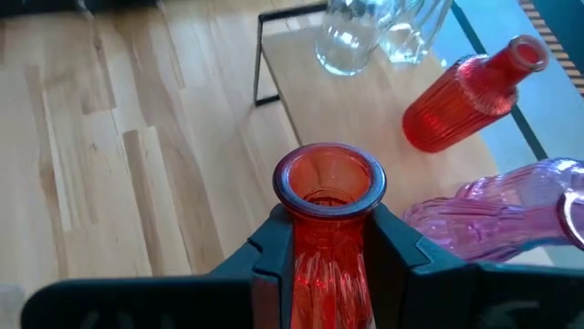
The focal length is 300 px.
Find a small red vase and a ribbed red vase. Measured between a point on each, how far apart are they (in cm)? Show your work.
Small red vase: pixel (329, 176), depth ≈ 11.0 cm
Ribbed red vase: pixel (469, 99), depth ≈ 23.0 cm
Offset across the image ≈ 13.5 cm
Depth offset = 23.0 - 11.0 = 12.0 cm
Distance = √(offset across the image² + depth offset²) = √(13.5² + 12.0²) = 18.1 cm
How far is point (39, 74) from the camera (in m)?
0.415
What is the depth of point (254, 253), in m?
0.067
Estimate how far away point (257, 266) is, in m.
0.061
